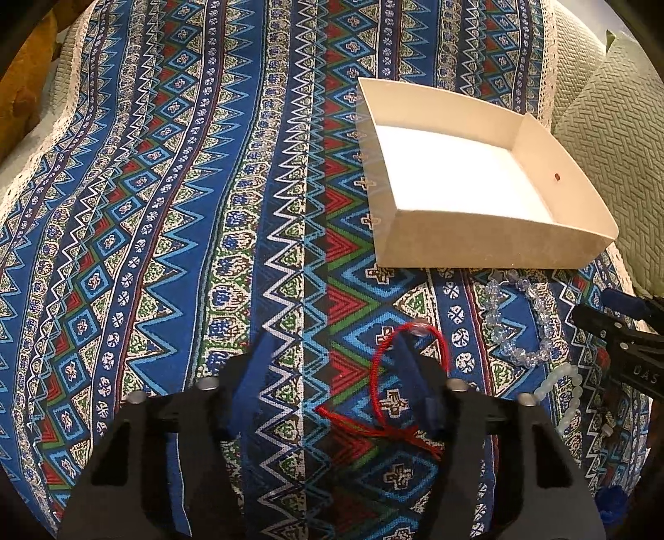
**Find the depth of the surface at (x=353, y=244). I need it in millimeters.**
Roughly 153 millimeters.

**Find the depth of the surface at (x=342, y=165). I need it in millimeters.**
Roughly 191 millimeters.

**Find the depth of the surface at (x=271, y=485). I need it in millimeters.**
Roughly 84 millimeters.

**Find the depth of the surface at (x=444, y=93). I need it in millimeters.**
Roughly 188 millimeters.

